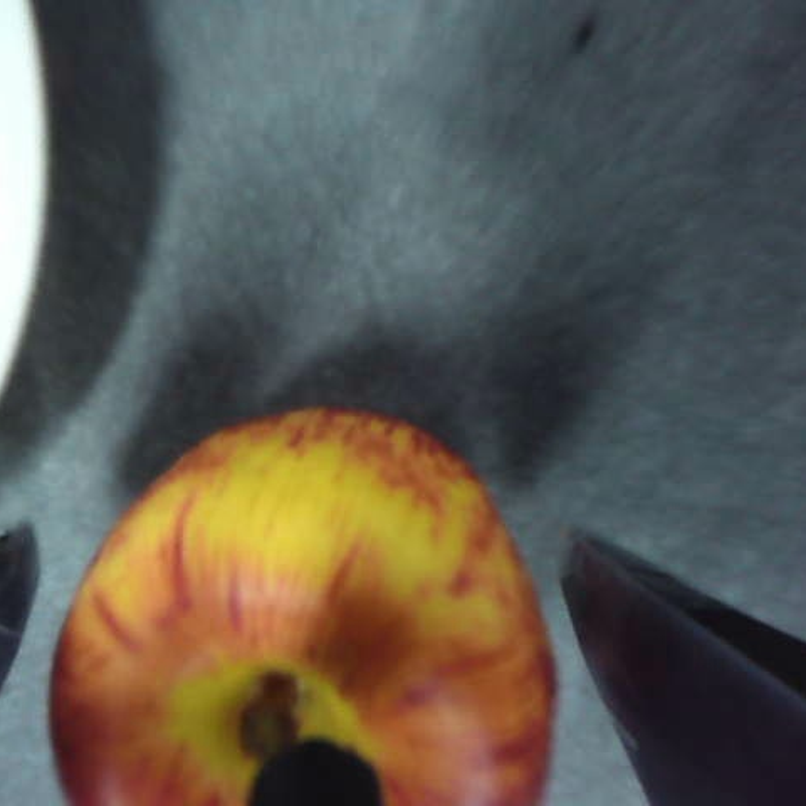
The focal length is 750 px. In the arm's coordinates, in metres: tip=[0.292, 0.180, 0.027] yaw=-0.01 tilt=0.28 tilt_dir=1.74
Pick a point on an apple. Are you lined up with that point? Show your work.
Apple: at (299, 603)
Spot straight below the gripper: (303, 546)
Offset right in the image ≈ 0.002 m
Offset up in the image ≈ 0.006 m, after correcting for the viewing angle (in raw pixels, the point is below the landing spot)
Image right, in the arm's axes = (cos(yaw), sin(yaw)) = (cos(-0.01), sin(-0.01)) = (1.000, -0.010)
Image up, in the arm's axes = (-sin(yaw), cos(yaw)) = (0.010, 1.000)
Move = offset right × image right + offset up × image up = 0.002 × (1.000, -0.010) + 0.006 × (0.010, 1.000) = (0.002, 0.006) m
New position = tip + move = (0.292, 0.180) + (0.002, 0.006) = (0.294, 0.186) m
Length of the move = √(0.002² + 0.006²) = 0.006 m
Lined up (within 0.02 m)? 0.006 < 0.02, so yes
